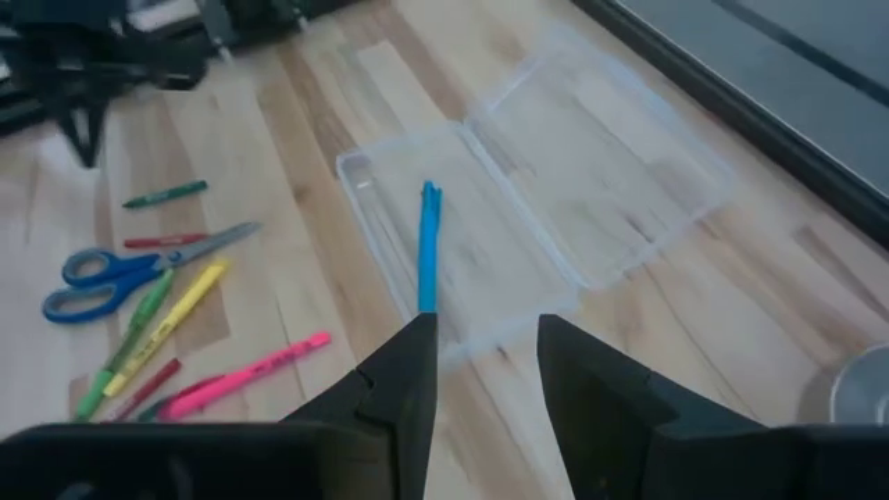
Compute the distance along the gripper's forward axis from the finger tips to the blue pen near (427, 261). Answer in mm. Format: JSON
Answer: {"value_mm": 255}
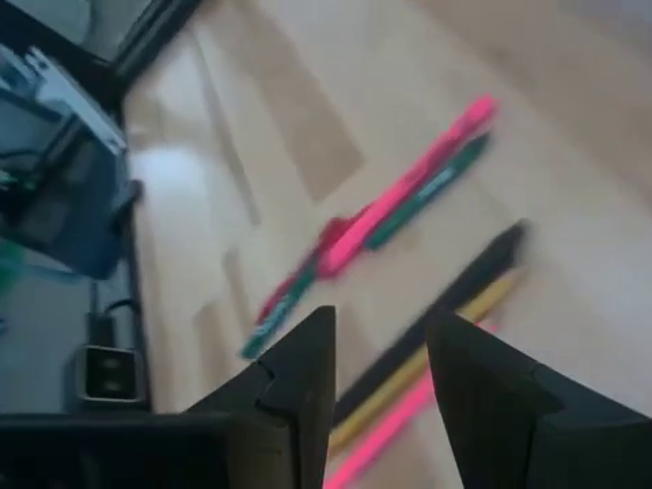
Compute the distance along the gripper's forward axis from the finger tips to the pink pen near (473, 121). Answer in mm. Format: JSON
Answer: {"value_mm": 156}
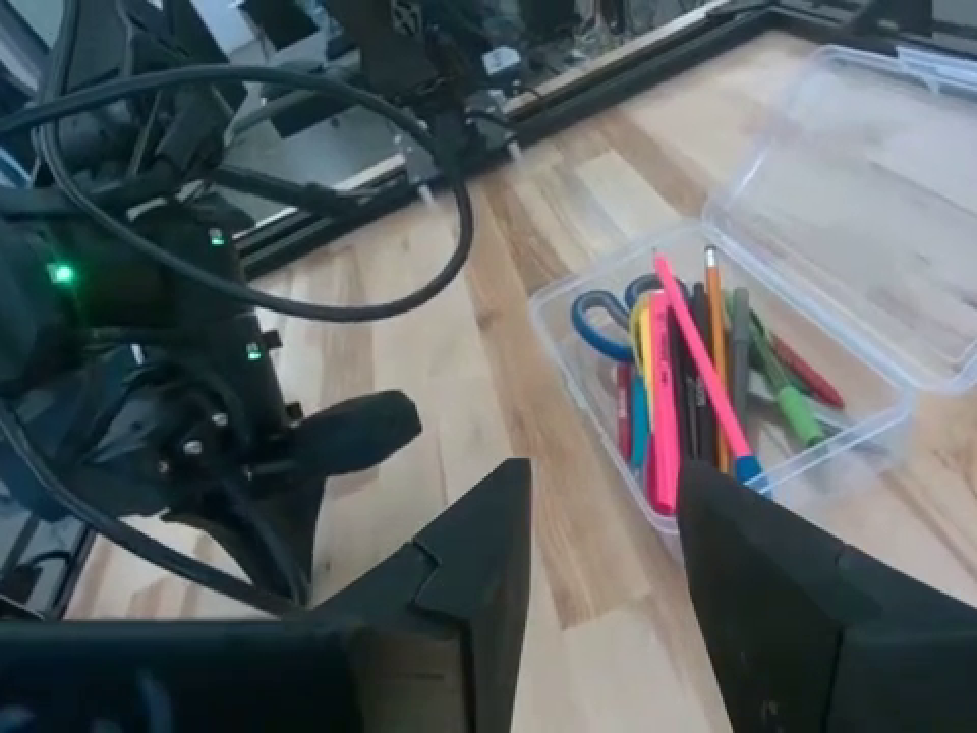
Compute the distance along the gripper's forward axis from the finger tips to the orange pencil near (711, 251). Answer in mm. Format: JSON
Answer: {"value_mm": 306}
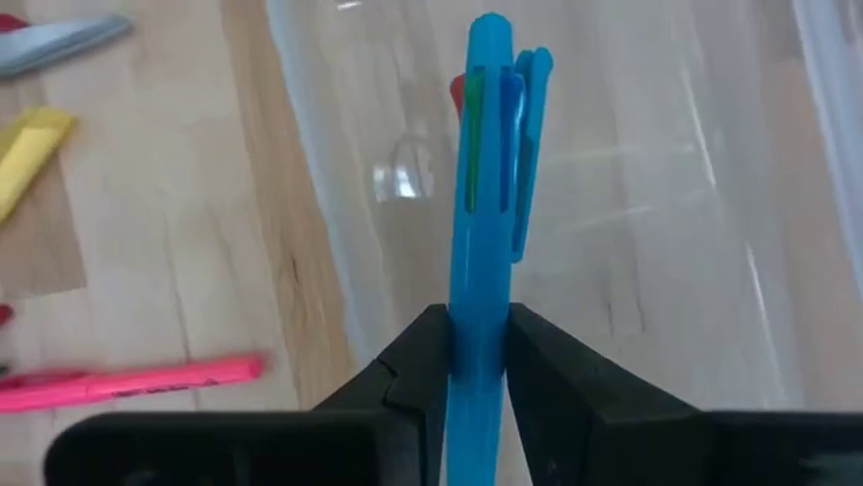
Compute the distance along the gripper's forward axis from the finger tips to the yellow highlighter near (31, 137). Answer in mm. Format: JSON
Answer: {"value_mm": 83}
